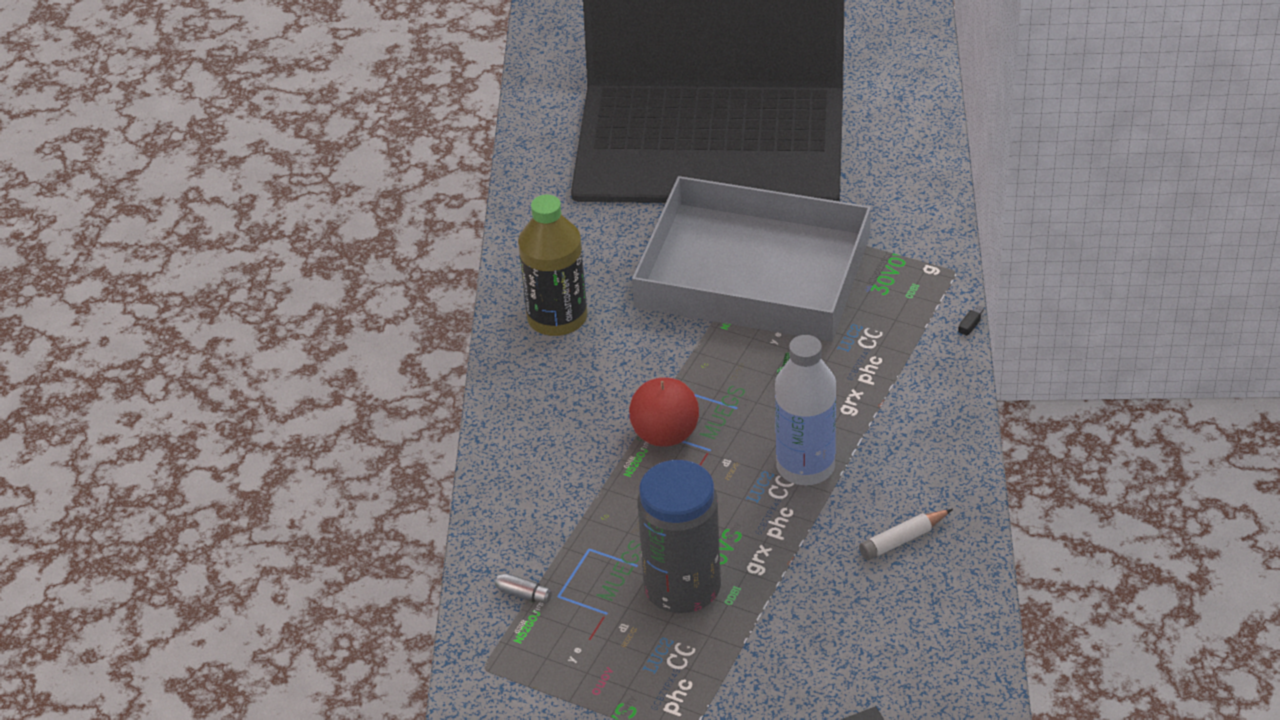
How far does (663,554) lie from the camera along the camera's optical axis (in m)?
2.131

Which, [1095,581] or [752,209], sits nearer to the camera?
[752,209]

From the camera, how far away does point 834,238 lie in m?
2.553

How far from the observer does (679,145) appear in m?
2.667

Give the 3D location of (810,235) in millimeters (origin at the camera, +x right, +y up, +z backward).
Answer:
(187, 136, -2559)

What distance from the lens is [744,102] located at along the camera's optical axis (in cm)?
271.9

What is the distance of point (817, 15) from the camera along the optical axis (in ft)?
8.795

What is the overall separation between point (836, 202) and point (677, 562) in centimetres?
56.7

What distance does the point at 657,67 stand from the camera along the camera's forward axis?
2735 mm

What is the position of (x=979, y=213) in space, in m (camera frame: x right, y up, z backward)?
(0.525, 0.227, -3.619)

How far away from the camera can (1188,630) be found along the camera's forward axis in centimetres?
315.9

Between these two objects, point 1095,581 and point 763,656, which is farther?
point 1095,581

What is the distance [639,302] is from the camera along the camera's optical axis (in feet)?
8.161

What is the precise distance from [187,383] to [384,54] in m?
0.855

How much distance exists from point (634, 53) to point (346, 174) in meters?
1.310

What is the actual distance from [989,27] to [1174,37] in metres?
0.446

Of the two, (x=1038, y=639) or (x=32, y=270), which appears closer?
(x=1038, y=639)
